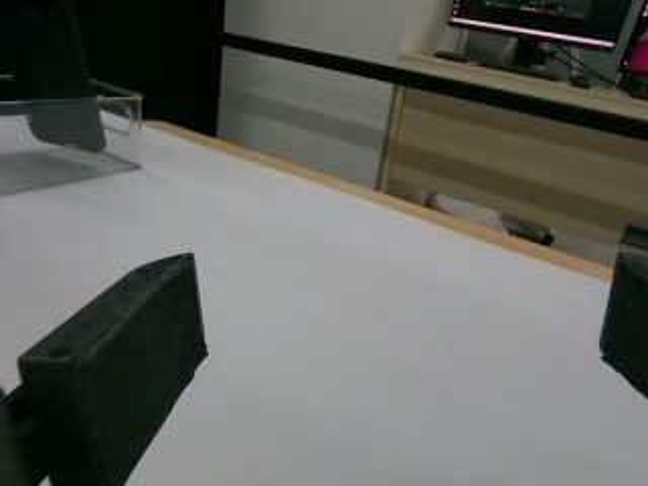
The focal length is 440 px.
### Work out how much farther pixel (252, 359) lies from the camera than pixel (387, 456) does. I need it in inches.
approx. 2 inches

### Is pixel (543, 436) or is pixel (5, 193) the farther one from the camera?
pixel (5, 193)

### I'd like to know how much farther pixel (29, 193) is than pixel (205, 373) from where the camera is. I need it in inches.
approx. 7 inches

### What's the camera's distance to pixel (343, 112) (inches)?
approx. 61 inches

